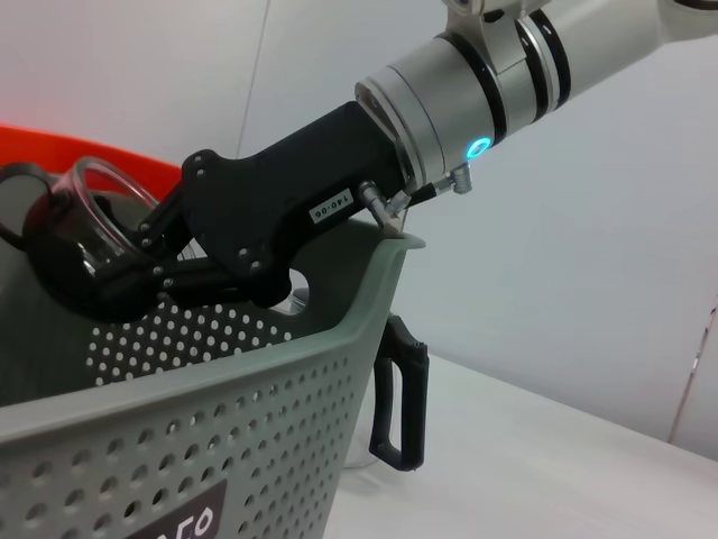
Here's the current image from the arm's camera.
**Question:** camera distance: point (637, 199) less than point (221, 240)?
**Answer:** No

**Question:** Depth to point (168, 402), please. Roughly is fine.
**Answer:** About 172 mm

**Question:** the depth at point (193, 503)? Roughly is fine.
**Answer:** About 206 mm

